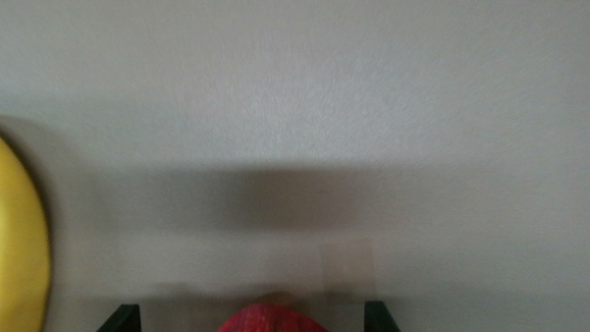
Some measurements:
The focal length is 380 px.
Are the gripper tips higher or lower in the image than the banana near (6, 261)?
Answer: lower
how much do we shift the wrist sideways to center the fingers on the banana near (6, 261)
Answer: 0.100 m left
